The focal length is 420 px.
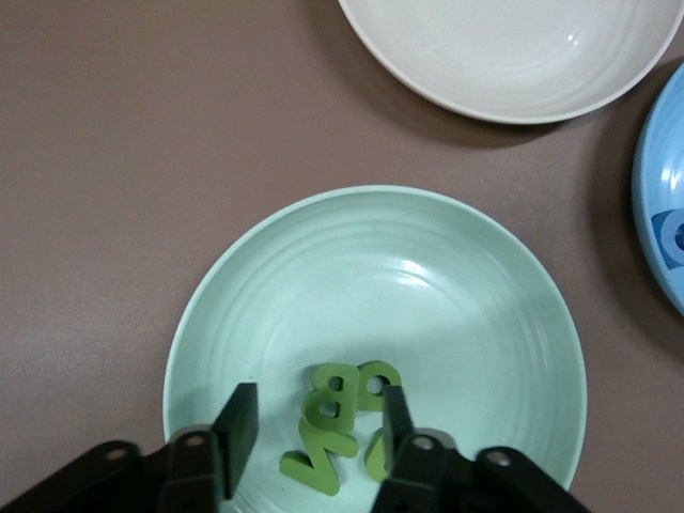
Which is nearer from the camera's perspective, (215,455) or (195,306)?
(215,455)

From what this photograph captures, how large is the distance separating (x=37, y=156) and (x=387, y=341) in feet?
0.67

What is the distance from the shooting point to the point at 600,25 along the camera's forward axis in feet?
0.78

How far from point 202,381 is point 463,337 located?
0.13 meters

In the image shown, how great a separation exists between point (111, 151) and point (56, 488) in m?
0.17

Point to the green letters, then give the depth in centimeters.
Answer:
(339,419), 20.2 centimeters

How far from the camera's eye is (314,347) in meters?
0.21

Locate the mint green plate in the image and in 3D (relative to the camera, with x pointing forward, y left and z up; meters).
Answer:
(449, 278), at (0.217, -0.054, -0.009)

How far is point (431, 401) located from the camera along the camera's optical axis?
215mm

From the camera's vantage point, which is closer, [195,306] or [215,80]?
[195,306]

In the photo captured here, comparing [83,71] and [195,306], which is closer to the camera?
[195,306]

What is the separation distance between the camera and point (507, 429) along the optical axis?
21.3 cm

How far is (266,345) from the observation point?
209 mm

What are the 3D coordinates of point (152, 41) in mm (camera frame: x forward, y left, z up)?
(219, 103, 118)

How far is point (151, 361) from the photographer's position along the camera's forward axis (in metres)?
0.21

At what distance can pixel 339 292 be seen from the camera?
0.21 meters

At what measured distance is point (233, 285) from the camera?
0.20 m

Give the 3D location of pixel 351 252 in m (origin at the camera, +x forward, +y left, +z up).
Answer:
(0.214, -0.003, 0.004)

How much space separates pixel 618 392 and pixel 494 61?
0.652 feet
